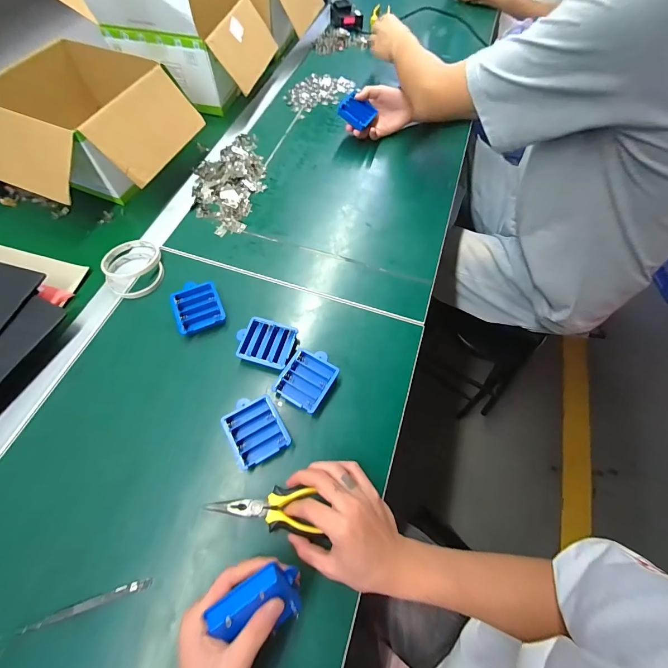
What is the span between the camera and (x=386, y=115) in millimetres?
678

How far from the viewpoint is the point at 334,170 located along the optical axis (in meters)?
0.668

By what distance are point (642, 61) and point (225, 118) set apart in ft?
2.360

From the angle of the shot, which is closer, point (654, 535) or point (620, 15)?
point (620, 15)

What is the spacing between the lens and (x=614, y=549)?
283 millimetres

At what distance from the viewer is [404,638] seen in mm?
460

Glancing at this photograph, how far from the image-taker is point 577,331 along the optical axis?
2.316 feet

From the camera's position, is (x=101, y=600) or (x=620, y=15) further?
(x=620, y=15)

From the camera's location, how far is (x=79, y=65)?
640 mm

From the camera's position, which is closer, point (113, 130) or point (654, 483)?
point (113, 130)

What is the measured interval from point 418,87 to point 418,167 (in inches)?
5.38

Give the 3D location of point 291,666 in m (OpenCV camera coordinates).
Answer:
(-0.039, 0.308, 0.308)

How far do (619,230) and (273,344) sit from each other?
0.611 meters

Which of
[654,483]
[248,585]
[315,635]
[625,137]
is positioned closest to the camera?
[248,585]

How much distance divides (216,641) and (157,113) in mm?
718

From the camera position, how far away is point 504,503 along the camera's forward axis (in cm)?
105.7

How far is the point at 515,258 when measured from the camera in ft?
2.297

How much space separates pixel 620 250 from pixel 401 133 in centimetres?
47.3

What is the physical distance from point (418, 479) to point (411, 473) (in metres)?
0.034

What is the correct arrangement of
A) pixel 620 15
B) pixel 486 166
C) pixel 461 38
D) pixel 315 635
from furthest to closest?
pixel 461 38
pixel 486 166
pixel 620 15
pixel 315 635

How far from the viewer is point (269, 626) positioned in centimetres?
27.4

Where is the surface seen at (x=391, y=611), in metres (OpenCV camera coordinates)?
(0.079, 0.382, 0.456)

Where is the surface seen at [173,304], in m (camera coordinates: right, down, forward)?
(-0.234, -0.044, 0.484)
